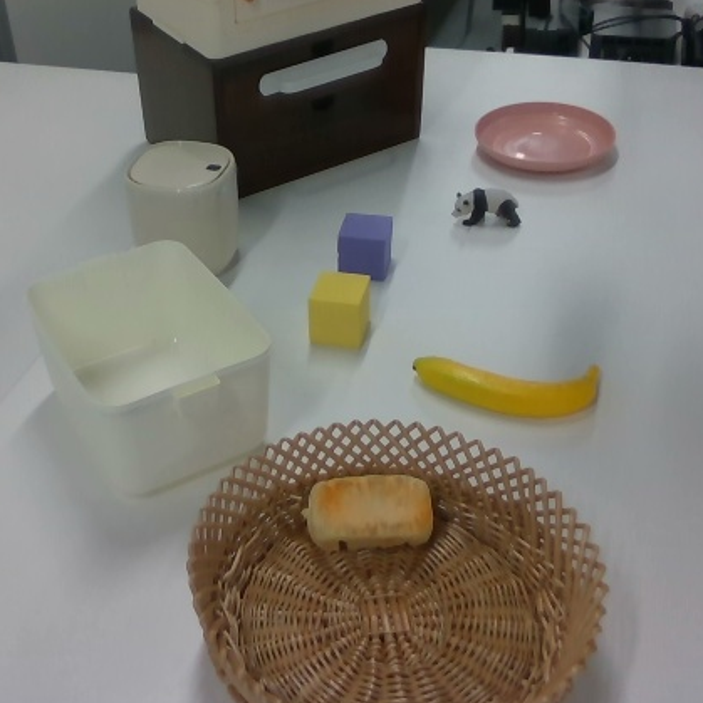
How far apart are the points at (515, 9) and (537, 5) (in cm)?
12.4
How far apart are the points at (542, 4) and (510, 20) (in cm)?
9.7
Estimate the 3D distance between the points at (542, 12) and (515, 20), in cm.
10.3
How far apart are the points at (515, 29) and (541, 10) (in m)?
0.101
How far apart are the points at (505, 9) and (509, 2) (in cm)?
0.7
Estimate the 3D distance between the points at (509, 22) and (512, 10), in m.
0.025
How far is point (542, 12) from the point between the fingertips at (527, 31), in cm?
4.4
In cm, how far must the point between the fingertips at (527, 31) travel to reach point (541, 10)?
4.4
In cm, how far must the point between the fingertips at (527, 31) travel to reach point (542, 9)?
4.5
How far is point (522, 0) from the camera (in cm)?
100.5
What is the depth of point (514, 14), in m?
1.012
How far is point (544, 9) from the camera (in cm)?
109.6
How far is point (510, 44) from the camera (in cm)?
103.4
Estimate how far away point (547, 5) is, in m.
1.093
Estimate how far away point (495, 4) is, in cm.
99.9
